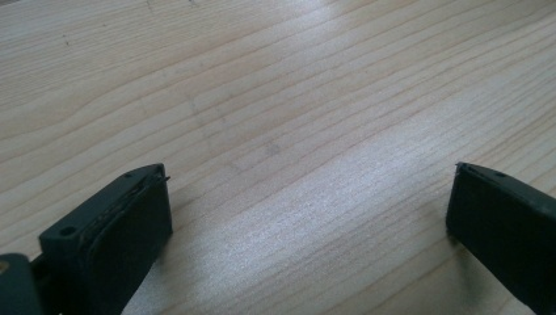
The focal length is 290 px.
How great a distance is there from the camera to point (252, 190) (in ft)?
0.335

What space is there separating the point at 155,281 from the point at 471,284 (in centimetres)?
9.9

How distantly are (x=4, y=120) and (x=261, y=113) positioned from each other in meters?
0.106

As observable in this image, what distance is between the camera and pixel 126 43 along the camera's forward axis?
13.5 cm

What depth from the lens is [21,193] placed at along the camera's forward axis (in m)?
0.102

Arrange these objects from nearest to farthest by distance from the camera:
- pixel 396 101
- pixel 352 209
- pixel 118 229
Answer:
pixel 118 229
pixel 352 209
pixel 396 101

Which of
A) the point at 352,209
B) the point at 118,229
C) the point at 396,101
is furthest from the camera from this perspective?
the point at 396,101

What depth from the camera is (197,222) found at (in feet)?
0.319

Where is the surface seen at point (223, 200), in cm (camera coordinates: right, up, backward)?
(-1.9, -1.5, -10.1)

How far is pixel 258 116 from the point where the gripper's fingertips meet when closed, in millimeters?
30

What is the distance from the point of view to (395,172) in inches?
4.11

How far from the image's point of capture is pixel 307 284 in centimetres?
8.8

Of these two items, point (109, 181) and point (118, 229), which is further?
point (109, 181)

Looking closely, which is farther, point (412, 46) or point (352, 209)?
point (412, 46)

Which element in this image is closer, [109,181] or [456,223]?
[456,223]

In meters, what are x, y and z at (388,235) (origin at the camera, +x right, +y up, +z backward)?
(0.037, -0.026, -0.094)

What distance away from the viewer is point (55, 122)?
0.116 metres

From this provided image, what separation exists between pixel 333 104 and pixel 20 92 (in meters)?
0.135

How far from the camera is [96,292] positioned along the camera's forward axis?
0.056 m

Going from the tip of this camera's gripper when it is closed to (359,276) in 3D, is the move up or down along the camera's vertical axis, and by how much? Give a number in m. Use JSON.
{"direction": "down", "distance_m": 0.030}

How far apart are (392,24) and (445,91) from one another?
0.044 metres

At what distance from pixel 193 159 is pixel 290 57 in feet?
0.210

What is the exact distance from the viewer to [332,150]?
0.109 m

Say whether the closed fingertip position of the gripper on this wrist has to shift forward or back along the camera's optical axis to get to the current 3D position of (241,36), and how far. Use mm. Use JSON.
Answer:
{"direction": "forward", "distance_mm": 23}

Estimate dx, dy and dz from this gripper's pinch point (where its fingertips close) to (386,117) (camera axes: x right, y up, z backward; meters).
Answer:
(0.034, 0.024, -0.002)

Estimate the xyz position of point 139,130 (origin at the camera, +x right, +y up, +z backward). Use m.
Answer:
(-0.056, 0.011, -0.114)

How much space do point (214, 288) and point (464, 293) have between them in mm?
77
